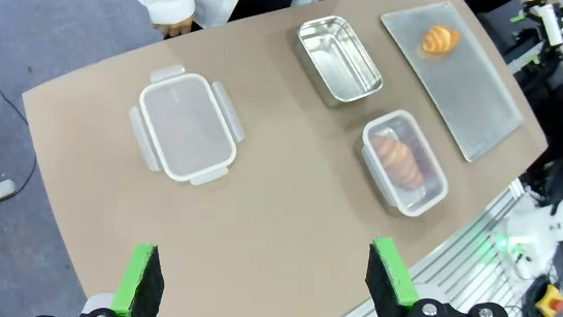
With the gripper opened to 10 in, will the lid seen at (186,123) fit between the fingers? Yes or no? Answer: yes
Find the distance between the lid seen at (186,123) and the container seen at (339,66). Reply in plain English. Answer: Estimated: 13.6 in.
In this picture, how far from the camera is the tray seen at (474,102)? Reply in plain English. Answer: The tray seen at (474,102) sits about 33.4 in away.
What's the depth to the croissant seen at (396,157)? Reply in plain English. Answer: 26.9 in or so.
